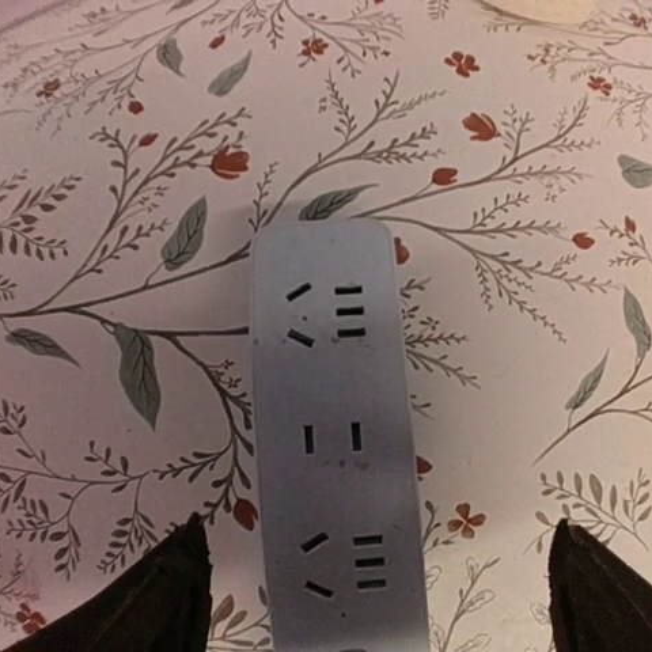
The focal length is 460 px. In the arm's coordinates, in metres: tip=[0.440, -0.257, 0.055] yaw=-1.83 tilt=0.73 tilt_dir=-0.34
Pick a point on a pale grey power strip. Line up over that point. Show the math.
Pale grey power strip: at (342, 526)
Spot straight below the gripper: (374, 537)
Error right in the picture ≈ -0.009 m
Error up in the picture ≈ 0.004 m
Picture right, in the arm's axes = (cos(yaw), sin(yaw)) = (cos(-1.83), sin(-1.83)) = (-0.256, -0.967)
Picture up, in the arm's axes = (-sin(yaw), cos(yaw)) = (0.967, -0.256)
Move = error right × picture right + error up × picture up = -0.009 × (-0.256, -0.967) + 0.004 × (0.967, -0.256) = (0.006, 0.008) m
Target = tip + move = (0.440, -0.257) + (0.006, 0.008) = (0.446, -0.249) m
Length of the move = √(0.006² + 0.008²) = 0.010 m
Already lined up (within 0.02 m)? 0.010 < 0.02, so yes
